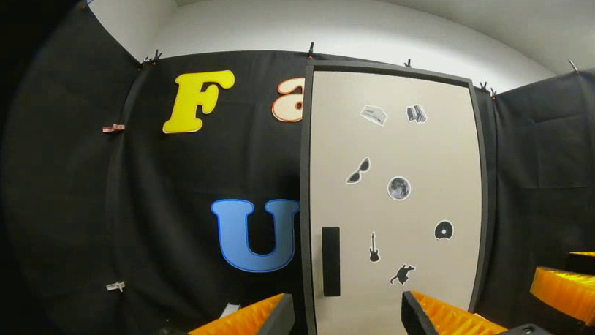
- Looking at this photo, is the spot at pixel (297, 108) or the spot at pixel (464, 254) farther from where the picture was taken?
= spot at pixel (297, 108)
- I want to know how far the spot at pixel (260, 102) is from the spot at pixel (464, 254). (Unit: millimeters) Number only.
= 933
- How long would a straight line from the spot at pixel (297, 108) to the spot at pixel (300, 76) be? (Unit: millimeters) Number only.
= 192
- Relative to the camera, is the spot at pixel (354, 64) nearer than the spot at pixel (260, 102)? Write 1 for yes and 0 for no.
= 1
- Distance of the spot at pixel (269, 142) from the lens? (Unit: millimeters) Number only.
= 935
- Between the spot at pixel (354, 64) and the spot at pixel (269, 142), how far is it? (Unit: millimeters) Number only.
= 542
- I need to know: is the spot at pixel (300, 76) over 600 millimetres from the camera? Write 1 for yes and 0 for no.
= 1
